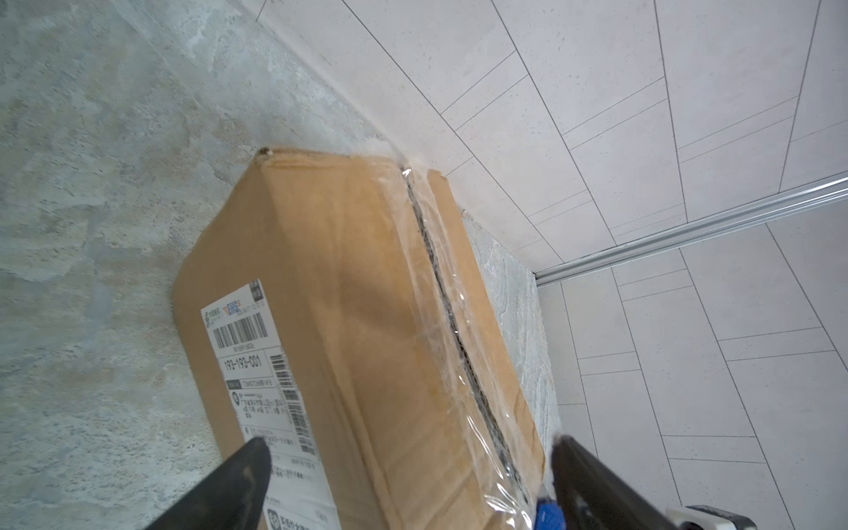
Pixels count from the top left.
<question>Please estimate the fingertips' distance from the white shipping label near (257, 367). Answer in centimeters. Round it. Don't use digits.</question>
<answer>eight centimetres</answer>
